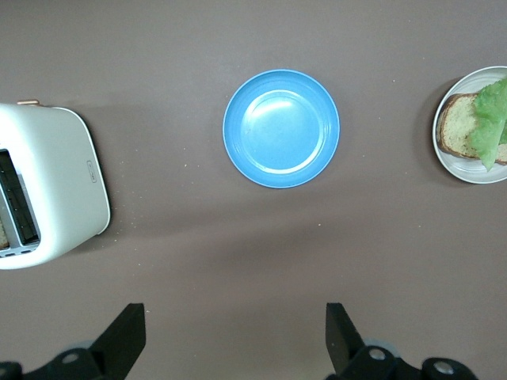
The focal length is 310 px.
- Which way should the toaster slide to get farther from the centre of the photo, right or left?
= left
- If this photo were printed as a transparency, would the toaster appear on the left or right when viewed face-down?
= right
